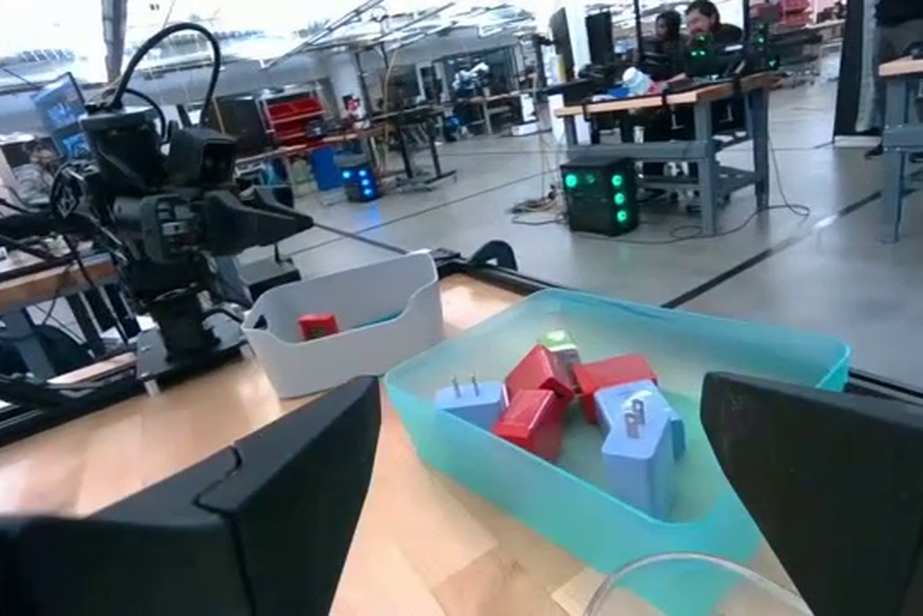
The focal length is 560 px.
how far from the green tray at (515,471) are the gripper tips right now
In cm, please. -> ~21.2 cm
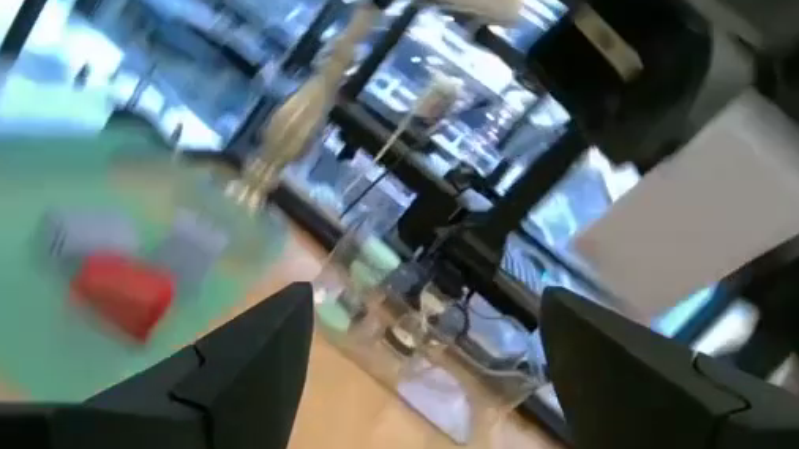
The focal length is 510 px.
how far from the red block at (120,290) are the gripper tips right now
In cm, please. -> ~27.2 cm
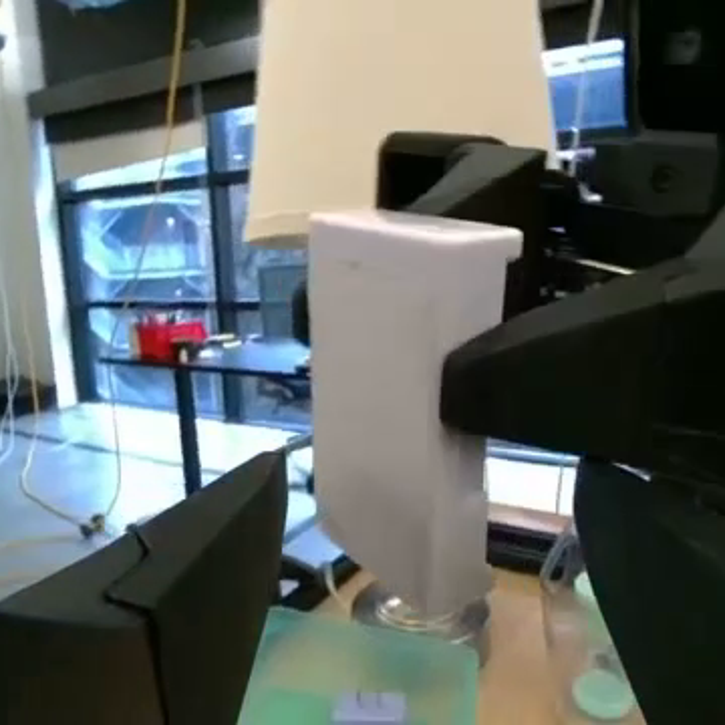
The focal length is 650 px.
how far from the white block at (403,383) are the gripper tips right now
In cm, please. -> ~2.0 cm
